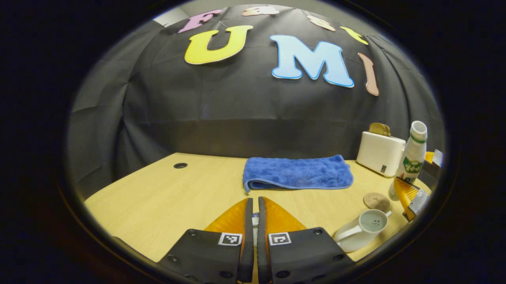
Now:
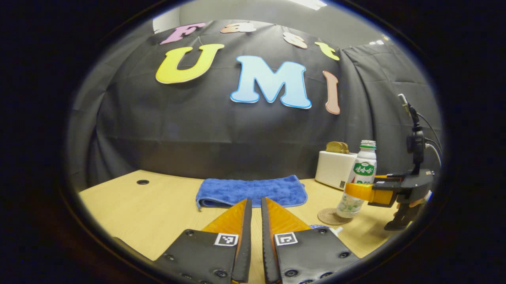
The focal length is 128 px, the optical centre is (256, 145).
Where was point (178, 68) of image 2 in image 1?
[208, 48]
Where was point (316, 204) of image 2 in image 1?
[360, 187]
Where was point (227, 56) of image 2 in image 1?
[258, 36]
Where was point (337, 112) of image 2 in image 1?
[377, 93]
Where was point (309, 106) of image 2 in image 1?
[352, 85]
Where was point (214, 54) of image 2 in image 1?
[245, 34]
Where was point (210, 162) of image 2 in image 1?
[254, 141]
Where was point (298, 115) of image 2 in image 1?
[341, 93]
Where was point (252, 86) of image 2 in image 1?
[293, 63]
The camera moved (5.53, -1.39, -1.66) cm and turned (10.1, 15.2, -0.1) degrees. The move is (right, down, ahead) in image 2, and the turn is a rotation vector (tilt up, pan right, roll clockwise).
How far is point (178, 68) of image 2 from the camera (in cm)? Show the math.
Match in image 1: (208, 48)
Lens distortion: too large to triangulate
Estimated depth ≈ 44.6 cm
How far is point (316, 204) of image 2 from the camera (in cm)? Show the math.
Match in image 1: (360, 187)
Lens distortion: too large to triangulate
Estimated depth ≈ 35.4 cm
